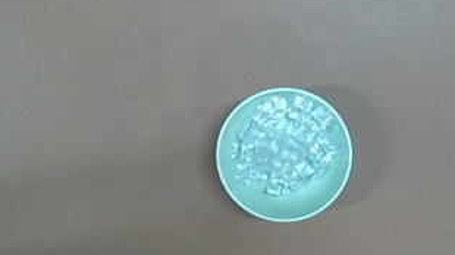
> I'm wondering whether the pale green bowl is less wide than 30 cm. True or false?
True.
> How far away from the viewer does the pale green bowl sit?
Approximately 58.4 cm.
